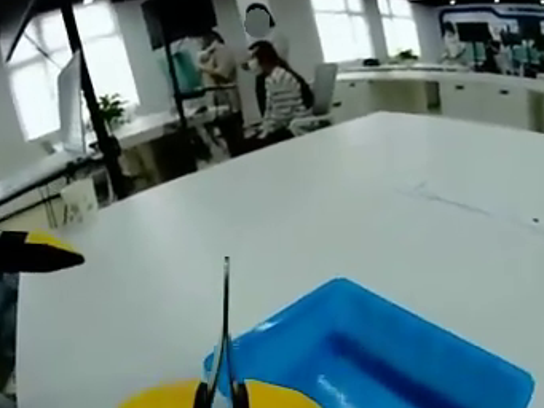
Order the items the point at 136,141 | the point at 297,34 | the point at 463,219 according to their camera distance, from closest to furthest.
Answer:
the point at 463,219
the point at 136,141
the point at 297,34

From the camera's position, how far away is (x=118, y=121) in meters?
2.79

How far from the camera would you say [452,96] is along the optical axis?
91.06 inches

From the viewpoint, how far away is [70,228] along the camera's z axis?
1.904 ft

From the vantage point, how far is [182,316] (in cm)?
30.8

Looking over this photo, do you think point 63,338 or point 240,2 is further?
point 240,2

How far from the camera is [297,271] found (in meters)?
0.35

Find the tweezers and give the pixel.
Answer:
[225, 321]

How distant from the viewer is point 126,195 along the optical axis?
2.930ft

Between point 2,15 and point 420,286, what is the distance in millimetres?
1164

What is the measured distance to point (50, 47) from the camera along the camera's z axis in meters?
3.17

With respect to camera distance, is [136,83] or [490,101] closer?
[490,101]

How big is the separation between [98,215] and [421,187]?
0.61 meters

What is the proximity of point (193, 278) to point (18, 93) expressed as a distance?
4.24 metres

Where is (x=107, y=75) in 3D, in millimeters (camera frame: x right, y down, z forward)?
(-2039, -1687, 3712)

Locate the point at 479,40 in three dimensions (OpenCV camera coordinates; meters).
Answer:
(3.387, -2.560, 4.129)

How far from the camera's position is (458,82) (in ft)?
7.28

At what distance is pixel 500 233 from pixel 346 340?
260 mm
